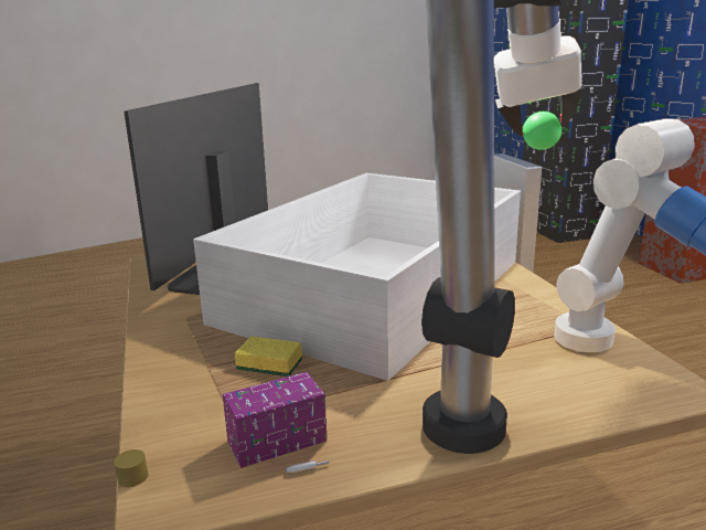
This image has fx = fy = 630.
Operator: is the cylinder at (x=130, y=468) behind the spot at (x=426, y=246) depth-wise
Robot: no
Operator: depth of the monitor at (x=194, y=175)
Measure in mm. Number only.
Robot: 1266
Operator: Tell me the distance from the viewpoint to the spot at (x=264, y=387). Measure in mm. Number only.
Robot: 842
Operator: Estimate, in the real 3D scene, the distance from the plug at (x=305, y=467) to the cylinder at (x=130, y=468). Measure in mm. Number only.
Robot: 212
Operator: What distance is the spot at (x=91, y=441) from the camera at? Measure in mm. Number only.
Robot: 1983
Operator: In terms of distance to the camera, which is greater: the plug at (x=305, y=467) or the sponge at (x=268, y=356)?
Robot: sponge
